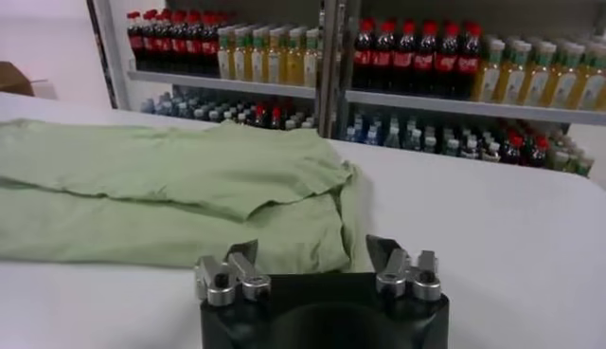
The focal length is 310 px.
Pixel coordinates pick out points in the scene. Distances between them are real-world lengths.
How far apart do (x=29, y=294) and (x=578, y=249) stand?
468 millimetres

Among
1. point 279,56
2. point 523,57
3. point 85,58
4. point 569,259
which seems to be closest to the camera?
point 569,259

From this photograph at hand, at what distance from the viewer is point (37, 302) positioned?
0.737ft

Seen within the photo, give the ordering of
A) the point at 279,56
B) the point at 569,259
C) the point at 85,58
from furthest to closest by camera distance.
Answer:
the point at 85,58, the point at 279,56, the point at 569,259

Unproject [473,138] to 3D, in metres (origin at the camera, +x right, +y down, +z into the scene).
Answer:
(0.625, -0.147, 1.168)

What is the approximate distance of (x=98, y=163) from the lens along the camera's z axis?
0.42m

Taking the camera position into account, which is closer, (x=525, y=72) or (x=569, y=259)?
(x=569, y=259)

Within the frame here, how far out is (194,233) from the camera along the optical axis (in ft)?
0.96

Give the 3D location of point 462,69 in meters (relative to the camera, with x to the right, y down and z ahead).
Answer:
(0.523, -0.364, 1.047)

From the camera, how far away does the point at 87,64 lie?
7.084 ft

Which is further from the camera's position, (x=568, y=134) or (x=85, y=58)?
(x=85, y=58)

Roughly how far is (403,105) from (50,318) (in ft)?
3.61

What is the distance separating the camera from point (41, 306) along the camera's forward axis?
221mm

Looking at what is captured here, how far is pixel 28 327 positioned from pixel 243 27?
126.7 cm

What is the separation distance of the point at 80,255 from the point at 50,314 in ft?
0.18

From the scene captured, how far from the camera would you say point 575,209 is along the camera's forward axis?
14.10 inches

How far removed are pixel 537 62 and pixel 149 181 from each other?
1.16 meters

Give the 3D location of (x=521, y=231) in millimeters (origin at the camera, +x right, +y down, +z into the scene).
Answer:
(220, 55, 319)

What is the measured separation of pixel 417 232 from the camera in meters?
0.31

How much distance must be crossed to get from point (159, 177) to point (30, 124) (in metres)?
0.34

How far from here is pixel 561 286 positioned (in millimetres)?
256

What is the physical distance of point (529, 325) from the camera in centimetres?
22.3
